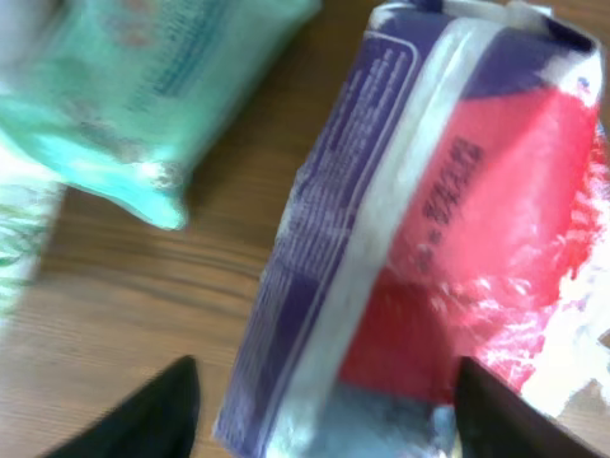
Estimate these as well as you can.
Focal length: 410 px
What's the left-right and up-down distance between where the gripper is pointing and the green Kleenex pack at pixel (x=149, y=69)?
2.6 inches left / 2.4 inches up
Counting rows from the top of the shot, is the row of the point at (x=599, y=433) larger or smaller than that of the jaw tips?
Larger
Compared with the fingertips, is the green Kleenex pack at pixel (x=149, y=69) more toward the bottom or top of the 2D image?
Top
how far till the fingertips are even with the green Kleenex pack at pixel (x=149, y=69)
Roughly 3.6 inches
